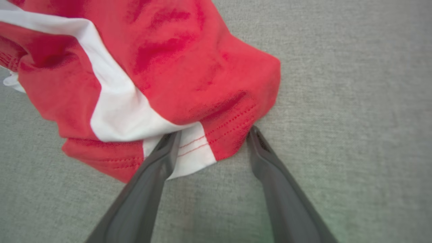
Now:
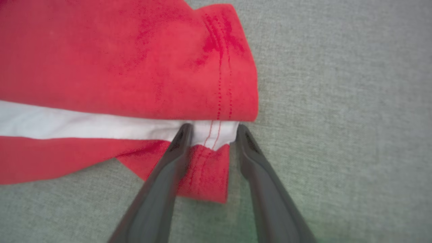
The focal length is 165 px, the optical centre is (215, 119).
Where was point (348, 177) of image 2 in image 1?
[370, 142]
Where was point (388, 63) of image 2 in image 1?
[384, 40]
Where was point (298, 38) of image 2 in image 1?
[294, 32]
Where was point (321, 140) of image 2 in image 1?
[333, 112]
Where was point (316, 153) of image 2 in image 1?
[331, 123]
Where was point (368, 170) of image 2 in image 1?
[389, 134]
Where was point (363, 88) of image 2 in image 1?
[365, 62]
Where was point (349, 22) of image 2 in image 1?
[338, 14]
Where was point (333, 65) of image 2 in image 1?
[331, 48]
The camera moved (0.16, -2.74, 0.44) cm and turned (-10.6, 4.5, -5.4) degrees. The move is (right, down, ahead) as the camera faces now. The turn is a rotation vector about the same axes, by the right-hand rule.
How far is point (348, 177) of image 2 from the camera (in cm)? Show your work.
Match in image 1: (370, 142)
Lens distortion: too large to triangulate
Depth by eye ≈ 8.6 cm
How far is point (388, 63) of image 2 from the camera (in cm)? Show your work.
Match in image 1: (384, 40)
Lens distortion: too large to triangulate
Depth by eye ≈ 10.0 cm
